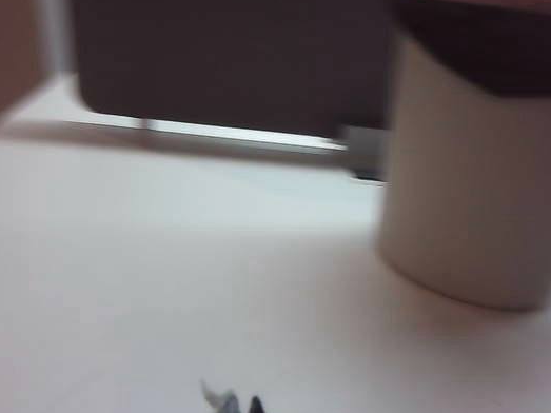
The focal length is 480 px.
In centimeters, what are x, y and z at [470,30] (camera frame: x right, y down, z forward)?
(13.9, -12.5, 34.2)

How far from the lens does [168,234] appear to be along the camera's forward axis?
0.489 metres

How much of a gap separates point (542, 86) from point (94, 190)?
46.0 centimetres

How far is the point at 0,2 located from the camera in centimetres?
180.0

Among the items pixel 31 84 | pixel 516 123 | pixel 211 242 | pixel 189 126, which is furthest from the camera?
pixel 31 84

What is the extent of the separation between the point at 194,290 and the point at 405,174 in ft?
0.710

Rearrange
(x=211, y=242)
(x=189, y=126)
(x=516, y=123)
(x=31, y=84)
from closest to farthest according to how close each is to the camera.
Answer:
(x=516, y=123), (x=211, y=242), (x=189, y=126), (x=31, y=84)

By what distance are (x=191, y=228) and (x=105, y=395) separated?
0.230m

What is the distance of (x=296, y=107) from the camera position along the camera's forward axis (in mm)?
777

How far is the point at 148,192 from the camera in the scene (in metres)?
0.572

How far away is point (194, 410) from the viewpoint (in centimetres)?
29.5

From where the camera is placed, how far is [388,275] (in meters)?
0.467

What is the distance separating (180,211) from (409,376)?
1.008 feet

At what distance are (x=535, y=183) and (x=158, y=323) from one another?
31.2cm

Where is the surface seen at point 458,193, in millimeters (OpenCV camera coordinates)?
(154, -11, 399)

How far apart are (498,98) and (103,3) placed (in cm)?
55.8

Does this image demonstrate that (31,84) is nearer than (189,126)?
No

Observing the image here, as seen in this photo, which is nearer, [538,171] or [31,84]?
[538,171]

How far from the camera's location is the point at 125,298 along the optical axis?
38.7cm

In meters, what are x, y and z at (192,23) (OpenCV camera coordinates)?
(-0.120, -0.263, 0.707)

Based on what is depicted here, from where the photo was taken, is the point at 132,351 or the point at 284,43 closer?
the point at 132,351

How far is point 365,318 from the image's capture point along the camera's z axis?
39.9cm

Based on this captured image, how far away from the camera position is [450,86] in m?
0.377
